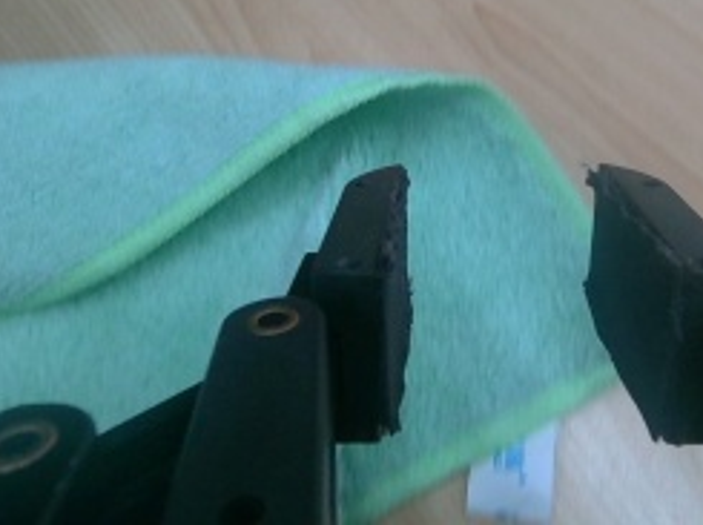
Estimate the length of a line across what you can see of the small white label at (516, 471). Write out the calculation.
Actual span ≈ 2.0 cm
Endpoints: (471, 468), (551, 474)
Span in the image = √((551 - 471)² + (474 - 468)²) = 80 px
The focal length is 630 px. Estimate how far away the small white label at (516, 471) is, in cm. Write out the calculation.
Distance = focal length × actual span / span in the image = 630 × 2.0 / 80 = 15.8 cm
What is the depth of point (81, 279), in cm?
15.9
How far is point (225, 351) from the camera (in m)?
0.064
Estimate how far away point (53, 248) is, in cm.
16.3
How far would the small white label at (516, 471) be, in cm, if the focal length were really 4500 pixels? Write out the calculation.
Distance = focal length × actual span / span in the image = 4500 × 2.0 / 80 = 112.5 cm
